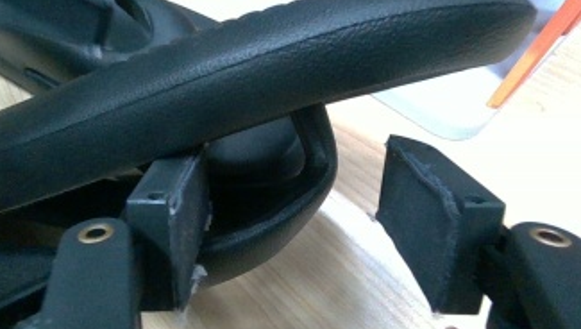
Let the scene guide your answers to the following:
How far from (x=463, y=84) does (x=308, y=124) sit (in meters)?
0.16

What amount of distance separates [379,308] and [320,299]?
0.084 feet

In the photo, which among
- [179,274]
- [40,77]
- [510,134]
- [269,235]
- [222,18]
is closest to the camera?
[179,274]

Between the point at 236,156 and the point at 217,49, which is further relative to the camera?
the point at 236,156

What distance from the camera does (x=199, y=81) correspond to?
3.07 inches

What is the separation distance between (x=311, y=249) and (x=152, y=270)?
12.3 centimetres

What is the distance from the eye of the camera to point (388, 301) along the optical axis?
17.7 cm

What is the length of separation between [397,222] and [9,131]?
0.09 meters

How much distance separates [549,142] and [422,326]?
144 mm

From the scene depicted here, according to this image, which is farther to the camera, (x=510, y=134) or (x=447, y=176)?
(x=510, y=134)

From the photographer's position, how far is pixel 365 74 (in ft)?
0.27

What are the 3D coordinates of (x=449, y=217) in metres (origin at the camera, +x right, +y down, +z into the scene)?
(0.030, 0.010, 0.077)

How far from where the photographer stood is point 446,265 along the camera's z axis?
8.0cm

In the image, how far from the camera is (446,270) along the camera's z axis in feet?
0.26

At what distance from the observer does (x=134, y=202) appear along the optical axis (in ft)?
0.22

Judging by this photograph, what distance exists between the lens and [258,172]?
17.1cm

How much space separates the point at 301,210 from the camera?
0.12 metres

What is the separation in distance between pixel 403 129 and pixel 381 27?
16.9cm

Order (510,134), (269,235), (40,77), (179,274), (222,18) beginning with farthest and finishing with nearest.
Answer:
1. (222,18)
2. (510,134)
3. (40,77)
4. (269,235)
5. (179,274)

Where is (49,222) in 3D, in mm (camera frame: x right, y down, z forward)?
(-89, 22, 137)

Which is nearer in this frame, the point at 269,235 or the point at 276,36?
the point at 276,36

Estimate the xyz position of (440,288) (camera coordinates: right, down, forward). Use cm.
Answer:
(3.0, 2.5, 8.3)

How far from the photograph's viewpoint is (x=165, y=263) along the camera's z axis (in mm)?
72
